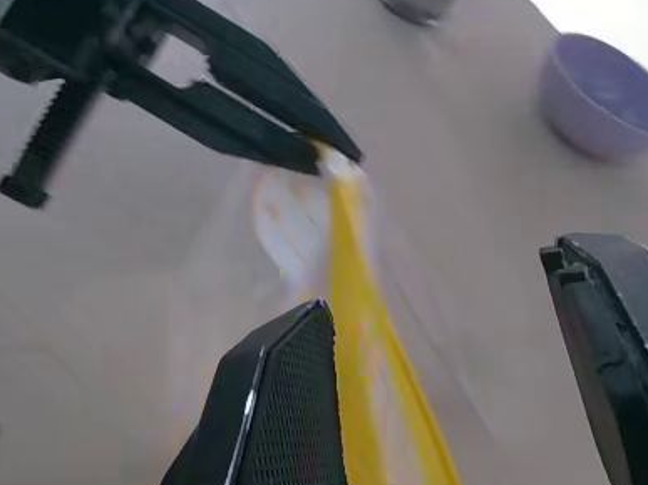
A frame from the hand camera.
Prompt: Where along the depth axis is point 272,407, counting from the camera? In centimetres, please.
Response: 7.6 cm

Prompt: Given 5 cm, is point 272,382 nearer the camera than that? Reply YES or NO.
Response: NO

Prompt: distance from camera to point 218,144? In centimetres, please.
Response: 20.0 cm

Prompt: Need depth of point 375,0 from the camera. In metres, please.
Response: 0.596 m

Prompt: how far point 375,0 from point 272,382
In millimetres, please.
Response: 571 mm

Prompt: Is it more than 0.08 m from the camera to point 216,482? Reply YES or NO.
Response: NO

